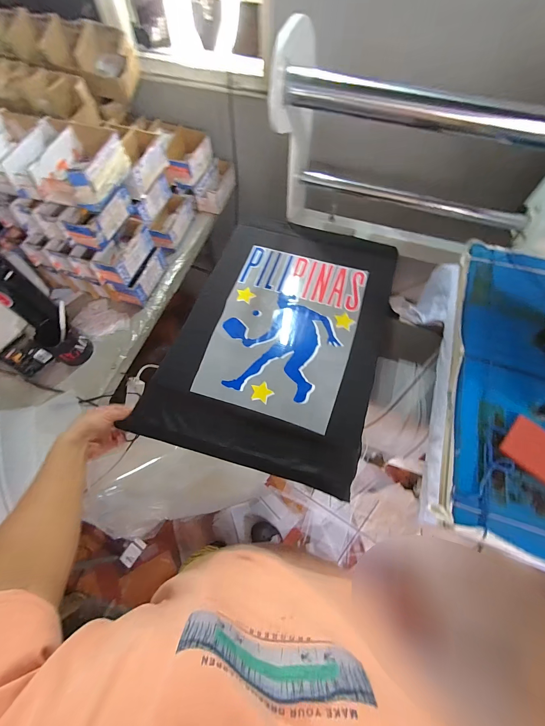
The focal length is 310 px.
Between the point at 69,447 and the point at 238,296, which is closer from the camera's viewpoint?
the point at 69,447

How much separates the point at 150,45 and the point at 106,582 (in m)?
1.818

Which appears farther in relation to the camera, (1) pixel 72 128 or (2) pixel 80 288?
(2) pixel 80 288

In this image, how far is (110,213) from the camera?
0.698 m

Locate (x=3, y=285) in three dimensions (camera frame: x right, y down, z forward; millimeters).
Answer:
(-568, -164, 648)

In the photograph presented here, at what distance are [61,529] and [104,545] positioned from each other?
1.075 meters

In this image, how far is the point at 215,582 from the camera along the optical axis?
1.068 ft

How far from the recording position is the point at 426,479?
57.2cm

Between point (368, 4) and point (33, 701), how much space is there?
109.9 cm

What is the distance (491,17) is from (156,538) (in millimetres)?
1798

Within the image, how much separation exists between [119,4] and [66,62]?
7.80 inches

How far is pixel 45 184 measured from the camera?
62.6 cm

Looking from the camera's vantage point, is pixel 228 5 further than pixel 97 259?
Yes

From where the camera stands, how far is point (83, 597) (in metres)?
1.187

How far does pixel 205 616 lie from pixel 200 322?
1.676ft

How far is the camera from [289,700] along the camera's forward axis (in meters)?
0.204

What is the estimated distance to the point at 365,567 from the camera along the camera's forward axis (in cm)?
124.1

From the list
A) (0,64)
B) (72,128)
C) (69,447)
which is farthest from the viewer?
(0,64)

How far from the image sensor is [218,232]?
3.668 feet

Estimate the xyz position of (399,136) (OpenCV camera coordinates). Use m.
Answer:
(0.309, -0.550, 0.745)

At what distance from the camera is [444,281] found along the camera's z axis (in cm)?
76.2

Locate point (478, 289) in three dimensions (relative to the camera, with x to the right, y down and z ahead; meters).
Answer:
(0.432, -0.155, 0.642)

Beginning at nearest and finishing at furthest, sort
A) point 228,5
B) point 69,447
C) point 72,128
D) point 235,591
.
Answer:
point 235,591 → point 69,447 → point 72,128 → point 228,5
